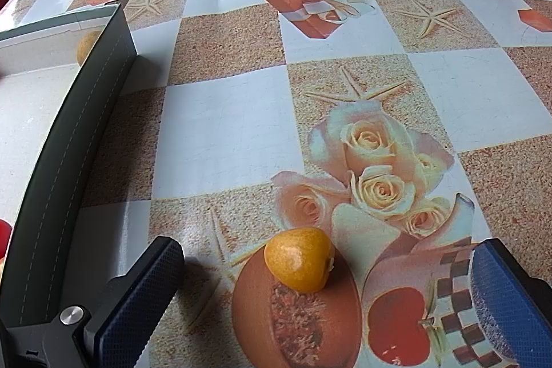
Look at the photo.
Q: Is the small yellow-orange fruit seen at (299,259) narrow enough to go between the gripper's fingers at their full opening of 1cm?
a: Yes
b: No
A: b
Q: The small yellow-orange fruit seen at (299,259) is the target. Which way does the shallow dark-walled tray seen at (56,150) have to move in the image to reach it, right or left?
a: right
b: left
A: a
Q: If the robot picked up the shallow dark-walled tray seen at (56,150), which way would it have to carry it in the image to reach the small yellow-orange fruit seen at (299,259), down or up?
a: down
b: up
A: a
